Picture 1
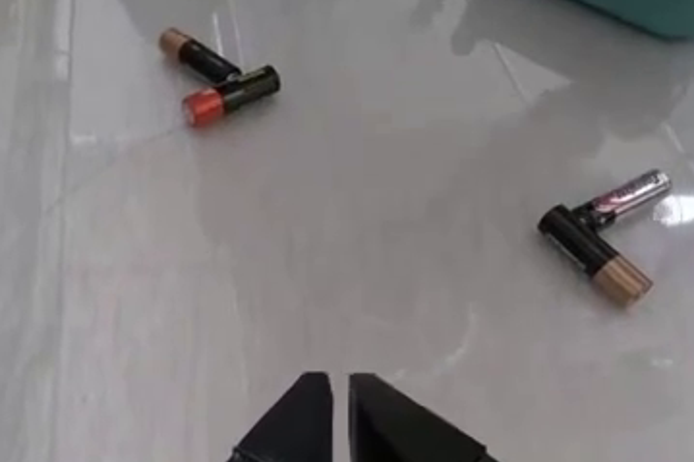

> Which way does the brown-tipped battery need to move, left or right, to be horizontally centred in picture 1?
Left.
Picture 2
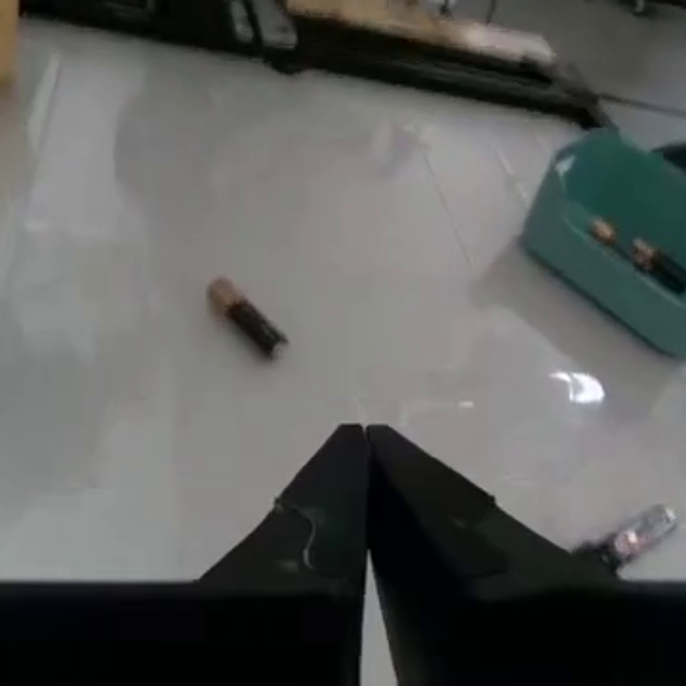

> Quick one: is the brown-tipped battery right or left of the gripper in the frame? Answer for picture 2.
Left.
